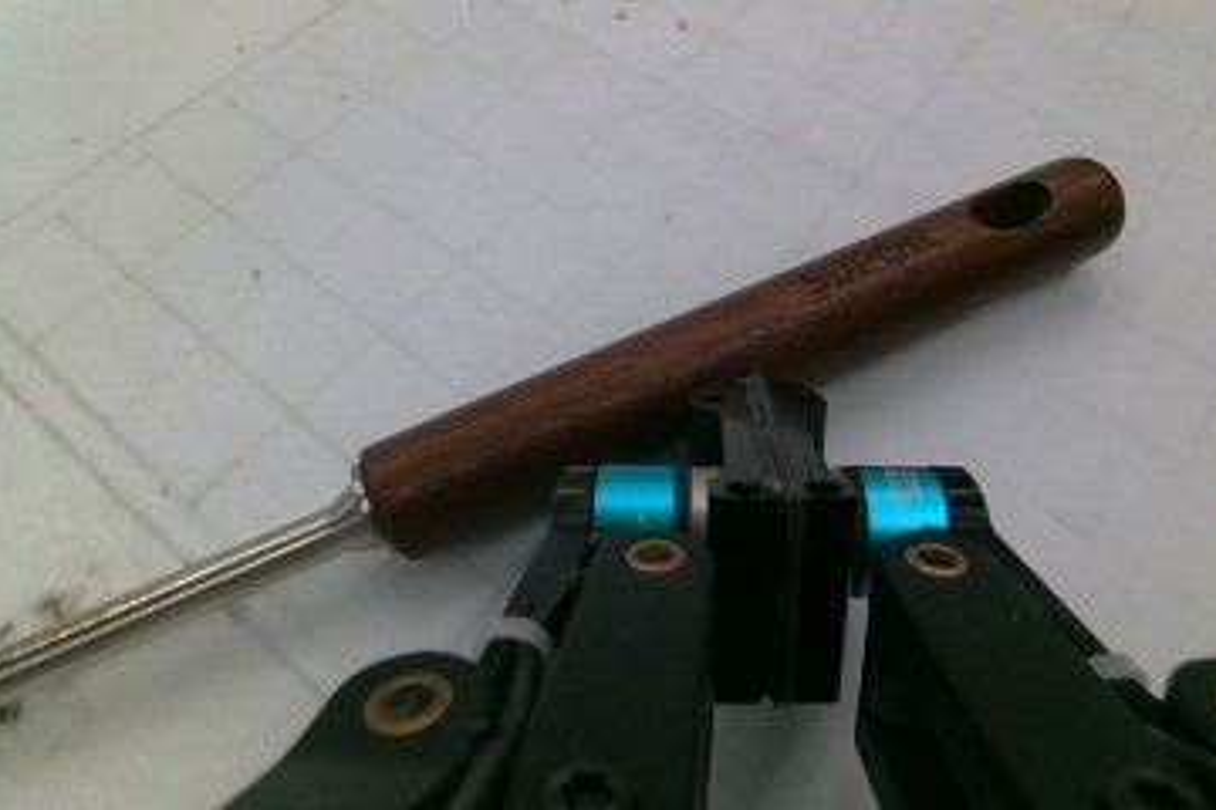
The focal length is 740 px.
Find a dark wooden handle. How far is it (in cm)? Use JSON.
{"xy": [471, 464], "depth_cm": 10.4}
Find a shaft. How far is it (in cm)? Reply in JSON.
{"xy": [329, 531], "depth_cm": 10.7}
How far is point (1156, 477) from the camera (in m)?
0.11
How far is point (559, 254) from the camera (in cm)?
13.4
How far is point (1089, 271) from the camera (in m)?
0.13
